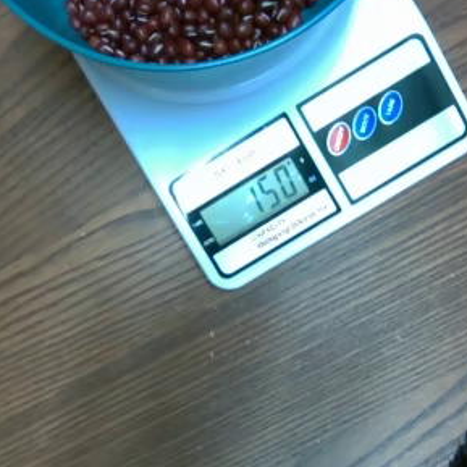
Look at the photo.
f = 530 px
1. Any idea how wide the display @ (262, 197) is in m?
0.021 m
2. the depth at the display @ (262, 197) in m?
0.260 m
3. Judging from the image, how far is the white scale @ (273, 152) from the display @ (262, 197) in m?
0.022 m
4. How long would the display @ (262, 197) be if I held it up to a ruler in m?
0.052 m
